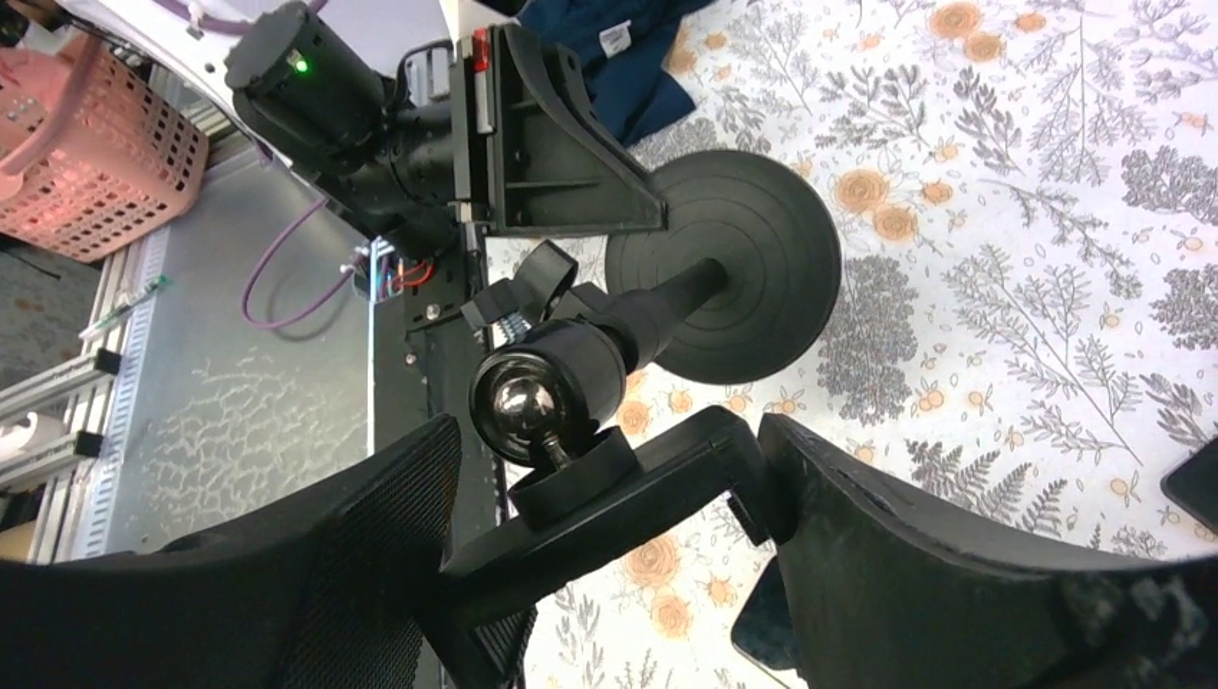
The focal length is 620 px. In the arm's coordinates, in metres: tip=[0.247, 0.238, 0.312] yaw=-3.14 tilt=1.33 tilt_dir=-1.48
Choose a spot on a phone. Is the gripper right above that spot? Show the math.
Phone: pixel (1189, 484)
Where the gripper would land: (611, 427)
Offset right in the image ≈ 0.231 m
Offset up in the image ≈ 0.032 m, ignoring height (the point only appears below the landing spot because of the viewpoint)
Image right, in the arm's axes = (cos(yaw), sin(yaw)) = (cos(-3.14), sin(-3.14)) = (-1.000, -0.002)
Image up, in the arm's axes = (-sin(yaw), cos(yaw)) = (0.002, -1.000)
Move = offset right × image right + offset up × image up = 0.231 × (-1.000, -0.002) + 0.032 × (0.002, -1.000) = (-0.231, -0.032) m
Goal = tip + move = (0.247, 0.238) + (-0.231, -0.032) = (0.016, 0.206) m
Length of the move = √((-0.231)² + (-0.032)²) = 0.233 m
Lined up (within 0.02 m)? 0.233 ≥ 0.02, so no
